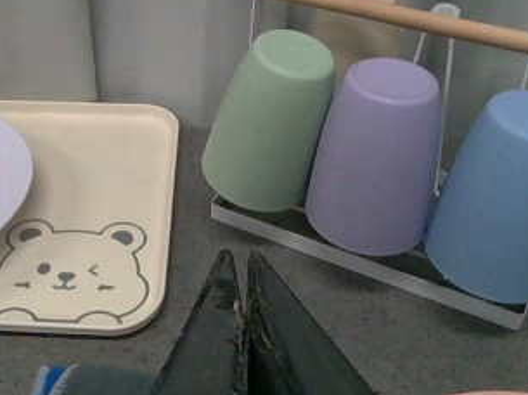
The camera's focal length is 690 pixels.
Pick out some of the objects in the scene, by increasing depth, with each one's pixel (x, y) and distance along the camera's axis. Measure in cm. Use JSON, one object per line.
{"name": "purple cup", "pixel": [371, 193], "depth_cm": 40.7}
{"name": "green cup", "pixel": [264, 137], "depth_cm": 43.8}

